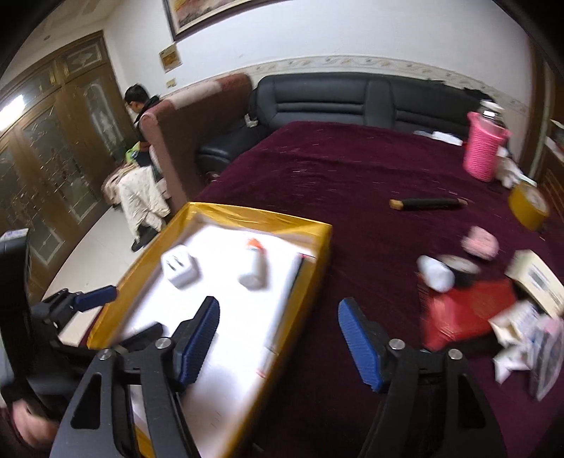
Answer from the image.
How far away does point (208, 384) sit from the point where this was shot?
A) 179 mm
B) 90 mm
A) 179 mm
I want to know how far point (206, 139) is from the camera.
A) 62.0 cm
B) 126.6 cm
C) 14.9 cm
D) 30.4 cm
B) 126.6 cm
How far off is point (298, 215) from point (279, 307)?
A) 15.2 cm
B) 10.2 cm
A) 15.2 cm
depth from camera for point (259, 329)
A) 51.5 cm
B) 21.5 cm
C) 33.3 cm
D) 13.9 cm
B) 21.5 cm
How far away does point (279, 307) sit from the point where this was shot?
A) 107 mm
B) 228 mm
B) 228 mm
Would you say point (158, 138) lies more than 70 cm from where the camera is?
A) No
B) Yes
B) Yes
